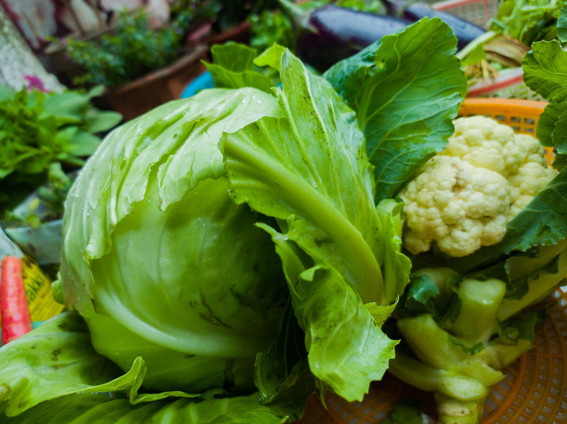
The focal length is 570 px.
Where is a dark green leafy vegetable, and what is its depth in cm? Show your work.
Pixel: (403, 99)
Edges: (383, 198), (422, 20)
Span in pixels = √((422 - 383)² + (198 - 20)²) = 182 px
True span ≈ 13.4 cm
Depth = focal length · true span / span in pixels = 570 · 13.4 / 182 = 42.0 cm
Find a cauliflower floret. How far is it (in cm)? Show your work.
Pixel: (473, 187)
Edges: (406, 247), (531, 136)
Span in pixels = √((531 - 406)² + (247 - 136)²) = 167 px
True span ≈ 11.8 cm
Depth = focal length · true span / span in pixels = 570 · 11.8 / 167 = 40.3 cm
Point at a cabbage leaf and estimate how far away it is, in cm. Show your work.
Pixel: (318, 222)
Edges: (275, 49), (360, 397)
Span in pixels = √((360 - 275)² + (397 - 49)²) = 358 px
True span ≈ 19.5 cm
Depth = focal length · true span / span in pixels = 570 · 19.5 / 358 = 31.0 cm
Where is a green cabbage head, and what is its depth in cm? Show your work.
Pixel: (174, 248)
Edges: (163, 106), (183, 389)
Span in pixels = √((183 - 163)² + (389 - 106)²) = 284 px
True span ≈ 16.7 cm
Depth = focal length · true span / span in pixels = 570 · 16.7 / 284 = 33.5 cm
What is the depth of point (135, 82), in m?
0.838
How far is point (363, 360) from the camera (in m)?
0.300
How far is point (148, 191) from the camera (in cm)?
33.1
